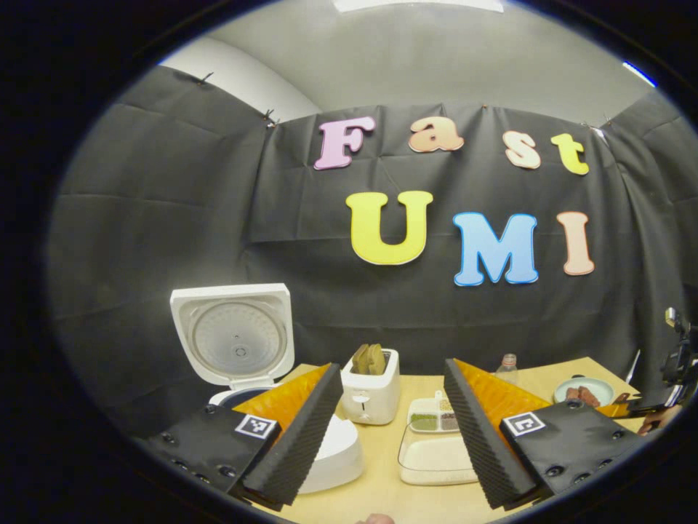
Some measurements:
Check which of pixel column 249, row 419 and pixel column 275, row 120 is farther from the camera.
The more distant is pixel column 275, row 120.

From where the camera sits, does pixel column 329, row 98 lie nearer than pixel column 575, row 345?
no

What's the distance to pixel column 497, row 241 from the camera position?
Approximately 74.9 cm.

If you stretched a string from pixel column 249, row 419 straight to pixel column 462, row 159, how long would it be?
The distance is about 106.1 cm.

